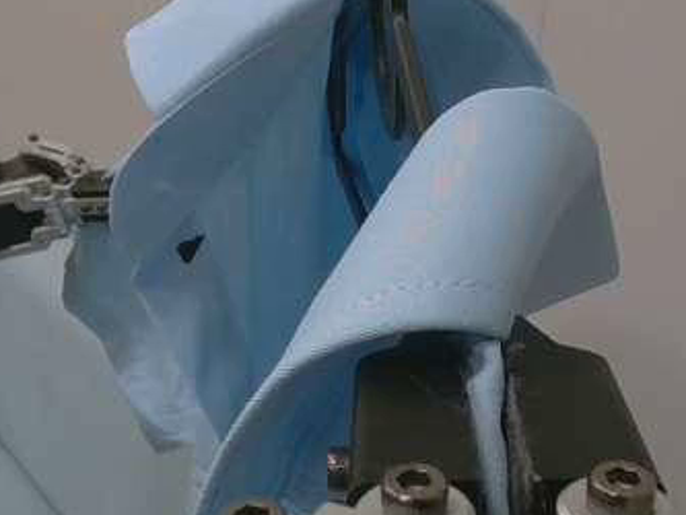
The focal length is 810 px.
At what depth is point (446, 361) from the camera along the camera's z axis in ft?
0.49

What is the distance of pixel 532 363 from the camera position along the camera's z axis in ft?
0.49

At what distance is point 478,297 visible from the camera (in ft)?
0.49

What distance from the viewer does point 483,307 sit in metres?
0.15

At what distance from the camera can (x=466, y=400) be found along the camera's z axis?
0.14 m

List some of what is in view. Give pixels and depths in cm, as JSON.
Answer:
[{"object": "collar", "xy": [458, 242], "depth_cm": 15.9}]

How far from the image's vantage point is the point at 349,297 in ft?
0.53
